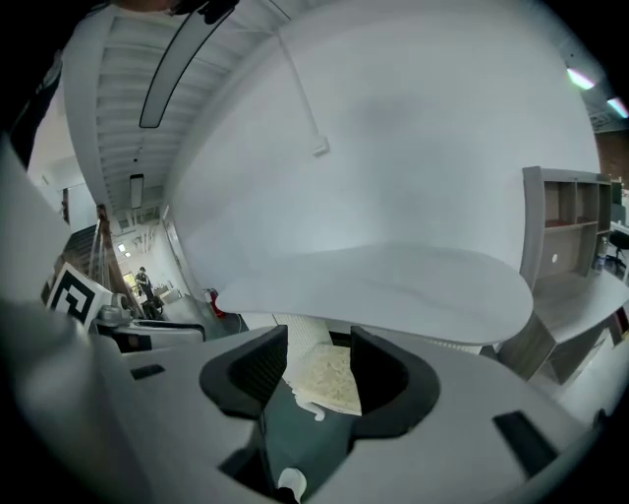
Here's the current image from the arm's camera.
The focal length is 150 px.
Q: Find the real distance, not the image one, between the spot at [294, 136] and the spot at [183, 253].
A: 2.68 metres
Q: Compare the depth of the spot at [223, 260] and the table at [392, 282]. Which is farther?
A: The spot at [223, 260]
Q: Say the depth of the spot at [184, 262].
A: 2.20 metres
